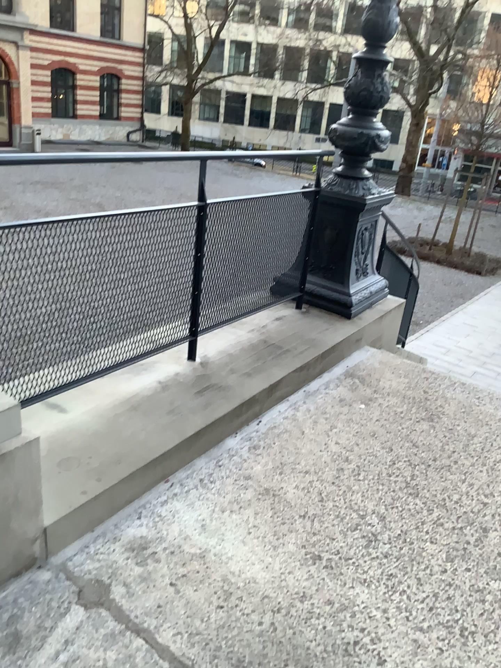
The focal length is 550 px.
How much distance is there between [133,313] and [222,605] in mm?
1232

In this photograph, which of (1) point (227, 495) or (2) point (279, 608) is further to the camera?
(1) point (227, 495)

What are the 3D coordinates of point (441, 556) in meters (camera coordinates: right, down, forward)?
(0.68, 0.81, 1.96)

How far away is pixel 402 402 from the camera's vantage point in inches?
118

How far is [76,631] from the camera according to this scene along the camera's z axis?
1535 mm

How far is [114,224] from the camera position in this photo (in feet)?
7.11

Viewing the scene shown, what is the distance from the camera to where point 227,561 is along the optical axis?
5.99 ft

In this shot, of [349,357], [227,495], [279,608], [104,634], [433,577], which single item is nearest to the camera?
[104,634]

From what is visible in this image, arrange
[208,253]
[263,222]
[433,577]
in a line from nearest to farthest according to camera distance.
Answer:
[433,577] → [208,253] → [263,222]

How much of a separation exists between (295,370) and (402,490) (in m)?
0.88

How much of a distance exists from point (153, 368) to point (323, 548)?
1.19 meters

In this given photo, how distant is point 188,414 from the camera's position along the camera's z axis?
7.79 feet

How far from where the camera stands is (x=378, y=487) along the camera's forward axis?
228 centimetres

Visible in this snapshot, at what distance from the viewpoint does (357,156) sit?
11.4ft

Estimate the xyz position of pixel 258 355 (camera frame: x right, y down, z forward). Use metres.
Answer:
(0.05, 0.15, 2.98)

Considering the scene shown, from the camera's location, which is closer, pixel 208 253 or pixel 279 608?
pixel 279 608

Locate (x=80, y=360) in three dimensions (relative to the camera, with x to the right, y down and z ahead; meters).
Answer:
(-0.68, 0.13, 2.22)

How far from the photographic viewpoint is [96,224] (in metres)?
2.09

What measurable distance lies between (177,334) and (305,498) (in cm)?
102

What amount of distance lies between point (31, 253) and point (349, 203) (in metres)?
2.26

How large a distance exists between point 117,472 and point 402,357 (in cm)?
220

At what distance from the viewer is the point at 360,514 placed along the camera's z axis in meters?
2.12

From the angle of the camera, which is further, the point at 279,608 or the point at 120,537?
the point at 120,537
